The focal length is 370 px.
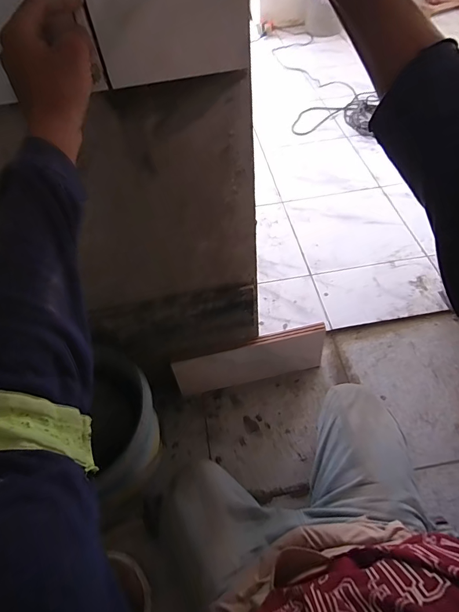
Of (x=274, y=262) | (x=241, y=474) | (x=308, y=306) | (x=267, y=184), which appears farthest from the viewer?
(x=267, y=184)

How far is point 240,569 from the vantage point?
57.8 centimetres

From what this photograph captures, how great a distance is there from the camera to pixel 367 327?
3.647 ft

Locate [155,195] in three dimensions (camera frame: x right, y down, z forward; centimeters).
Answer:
(-11.6, -17.3, 57.9)

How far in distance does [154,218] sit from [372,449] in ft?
1.820

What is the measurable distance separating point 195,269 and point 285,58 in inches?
89.50

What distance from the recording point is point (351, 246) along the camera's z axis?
4.441 feet

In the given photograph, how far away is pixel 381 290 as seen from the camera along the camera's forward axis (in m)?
1.226

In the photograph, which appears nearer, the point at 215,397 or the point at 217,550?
the point at 217,550

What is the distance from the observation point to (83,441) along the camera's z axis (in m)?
0.303

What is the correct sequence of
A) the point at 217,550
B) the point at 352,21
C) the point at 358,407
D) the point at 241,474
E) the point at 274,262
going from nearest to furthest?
the point at 352,21
the point at 217,550
the point at 358,407
the point at 241,474
the point at 274,262

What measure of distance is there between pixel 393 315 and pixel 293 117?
47.53 inches

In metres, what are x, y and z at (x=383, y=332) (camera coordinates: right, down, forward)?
(0.461, 0.079, 1.106)

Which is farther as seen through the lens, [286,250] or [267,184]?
[267,184]

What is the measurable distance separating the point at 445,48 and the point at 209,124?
0.967ft

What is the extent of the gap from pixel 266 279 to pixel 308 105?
1.156 metres

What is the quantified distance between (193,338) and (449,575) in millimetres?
681

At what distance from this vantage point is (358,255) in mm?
1332

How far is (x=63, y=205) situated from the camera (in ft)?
1.053

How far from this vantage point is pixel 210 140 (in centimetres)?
51.9

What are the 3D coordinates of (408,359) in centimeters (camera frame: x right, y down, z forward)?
(52.3, 15.4, 107.9)

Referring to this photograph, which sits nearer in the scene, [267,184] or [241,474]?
[241,474]

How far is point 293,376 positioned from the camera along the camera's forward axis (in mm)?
1043
